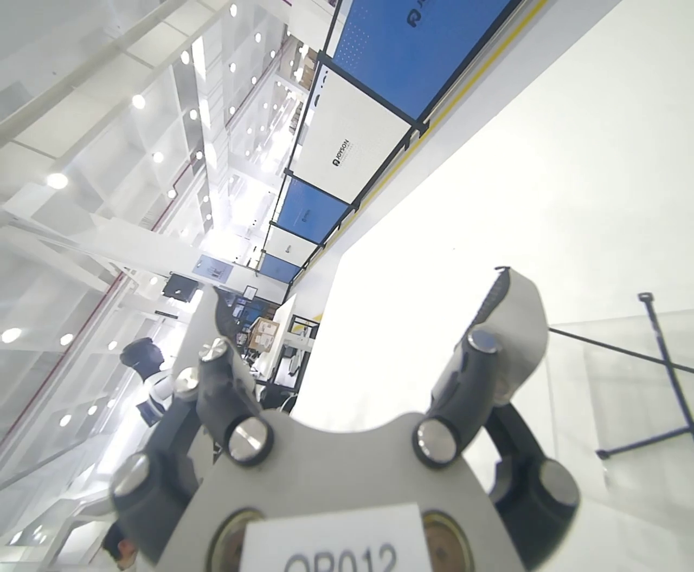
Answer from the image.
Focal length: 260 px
Need depth of the point at column 165, row 248 from the camera. Roughly is fine.
Answer:
About 503 centimetres.
camera to the point at column 307, row 142 longer than camera to the point at column 213, row 25?
Answer:
No.
For this image, is the camera closer to the point at column 280, row 35 or not, when compared with the point at column 268, row 277?
Answer:
No.
The point at column 370, row 278 or the point at column 179, row 89, farther from camera?
Answer:
The point at column 179, row 89.
